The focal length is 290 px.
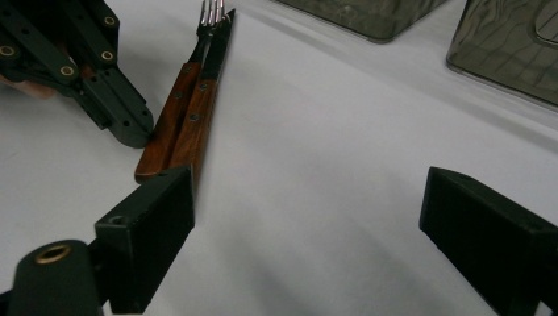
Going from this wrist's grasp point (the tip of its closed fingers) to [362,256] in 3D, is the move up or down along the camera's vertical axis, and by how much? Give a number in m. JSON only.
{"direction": "down", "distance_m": 0.033}

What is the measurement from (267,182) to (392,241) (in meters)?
0.062

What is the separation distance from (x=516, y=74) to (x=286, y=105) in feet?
0.423

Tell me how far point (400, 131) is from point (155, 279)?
0.133m

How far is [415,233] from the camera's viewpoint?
0.117 m

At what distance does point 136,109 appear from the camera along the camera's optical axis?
0.152 m

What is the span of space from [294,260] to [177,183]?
0.060m

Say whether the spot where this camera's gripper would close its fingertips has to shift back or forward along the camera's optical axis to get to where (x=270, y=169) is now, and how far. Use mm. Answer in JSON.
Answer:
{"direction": "forward", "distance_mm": 33}

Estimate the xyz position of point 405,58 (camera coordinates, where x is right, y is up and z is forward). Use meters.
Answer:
(0.085, 0.066, 0.191)

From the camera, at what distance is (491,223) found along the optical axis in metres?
0.066

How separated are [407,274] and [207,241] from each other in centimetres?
8.2

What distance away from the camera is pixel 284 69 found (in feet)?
0.645

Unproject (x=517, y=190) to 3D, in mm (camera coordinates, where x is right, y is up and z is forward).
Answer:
(105, -14, 125)

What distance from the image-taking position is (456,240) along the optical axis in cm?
7.8

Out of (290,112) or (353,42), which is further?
(353,42)

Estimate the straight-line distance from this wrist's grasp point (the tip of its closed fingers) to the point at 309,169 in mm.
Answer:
31

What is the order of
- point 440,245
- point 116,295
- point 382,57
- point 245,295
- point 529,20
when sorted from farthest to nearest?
point 382,57
point 529,20
point 245,295
point 440,245
point 116,295

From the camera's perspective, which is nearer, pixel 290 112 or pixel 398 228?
pixel 398 228

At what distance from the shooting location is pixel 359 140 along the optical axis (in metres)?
0.151

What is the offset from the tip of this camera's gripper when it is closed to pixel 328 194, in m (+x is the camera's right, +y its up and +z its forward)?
(0.014, -0.010, 0.021)

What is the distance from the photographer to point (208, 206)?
0.448 ft

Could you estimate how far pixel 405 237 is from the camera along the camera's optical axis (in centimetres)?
11.6

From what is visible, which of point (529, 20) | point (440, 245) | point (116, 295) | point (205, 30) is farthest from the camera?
point (205, 30)

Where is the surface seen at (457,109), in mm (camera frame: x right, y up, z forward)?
(99, 27, 158)

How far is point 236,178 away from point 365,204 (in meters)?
0.063

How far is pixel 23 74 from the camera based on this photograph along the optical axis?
0.135m
